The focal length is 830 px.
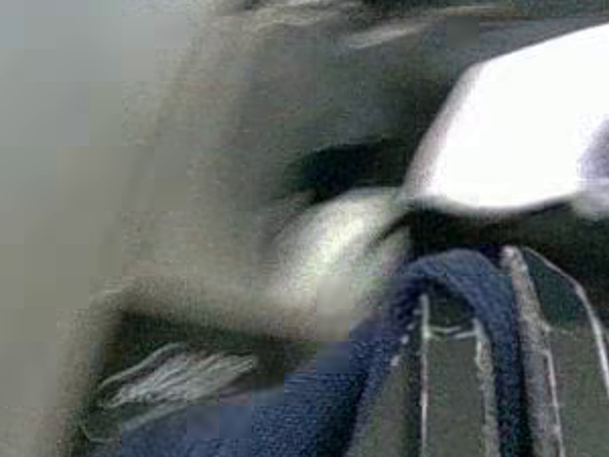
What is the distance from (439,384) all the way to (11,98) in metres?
0.556

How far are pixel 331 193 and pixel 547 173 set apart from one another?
15.1 centimetres

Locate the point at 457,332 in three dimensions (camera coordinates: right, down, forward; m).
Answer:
(0.016, 0.010, 0.083)

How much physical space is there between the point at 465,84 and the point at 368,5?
86mm

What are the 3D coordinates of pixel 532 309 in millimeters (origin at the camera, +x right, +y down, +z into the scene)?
(24, 8, 85)

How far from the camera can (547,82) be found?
479 mm

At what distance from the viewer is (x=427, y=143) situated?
52.3cm

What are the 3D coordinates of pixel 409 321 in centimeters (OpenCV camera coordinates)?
(1.2, 1.1, 9.4)

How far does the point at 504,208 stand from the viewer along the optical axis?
44.7 cm

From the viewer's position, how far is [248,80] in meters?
0.488

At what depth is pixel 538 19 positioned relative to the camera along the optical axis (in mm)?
513

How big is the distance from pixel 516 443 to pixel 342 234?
44.6 cm

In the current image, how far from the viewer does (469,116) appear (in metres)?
0.501

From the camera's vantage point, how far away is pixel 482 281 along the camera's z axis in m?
0.089

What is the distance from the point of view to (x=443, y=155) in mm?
501

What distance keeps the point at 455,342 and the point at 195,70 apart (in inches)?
15.68

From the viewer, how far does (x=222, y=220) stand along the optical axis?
400 mm
